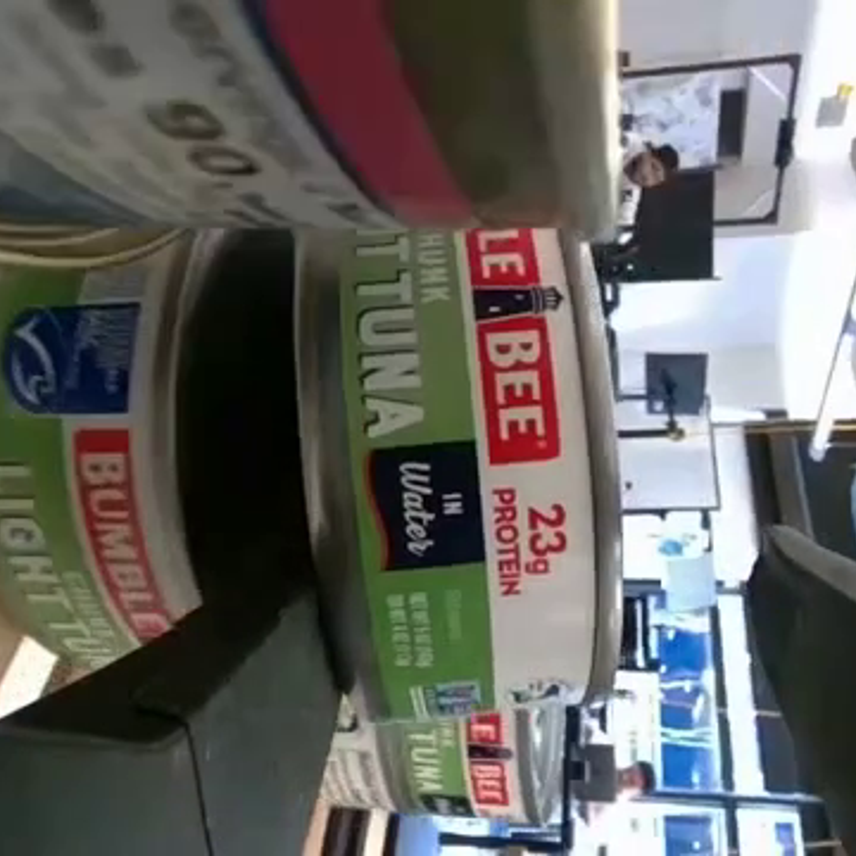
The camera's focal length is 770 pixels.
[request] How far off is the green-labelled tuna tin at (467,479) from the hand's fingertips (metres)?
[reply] 0.028 m
